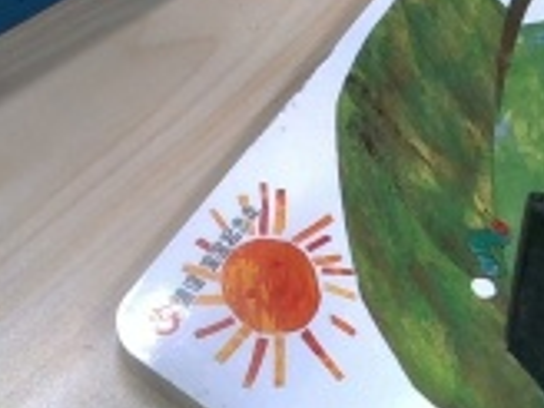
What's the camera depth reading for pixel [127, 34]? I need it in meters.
about 0.214 meters
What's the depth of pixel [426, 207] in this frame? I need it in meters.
about 0.186 meters
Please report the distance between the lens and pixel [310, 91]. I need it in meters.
about 0.202 meters
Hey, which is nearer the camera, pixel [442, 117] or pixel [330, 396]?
pixel [330, 396]
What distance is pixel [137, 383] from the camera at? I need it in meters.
about 0.157 meters
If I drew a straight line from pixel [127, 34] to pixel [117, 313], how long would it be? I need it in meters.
about 0.095 meters
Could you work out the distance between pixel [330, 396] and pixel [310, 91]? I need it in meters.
about 0.085 meters
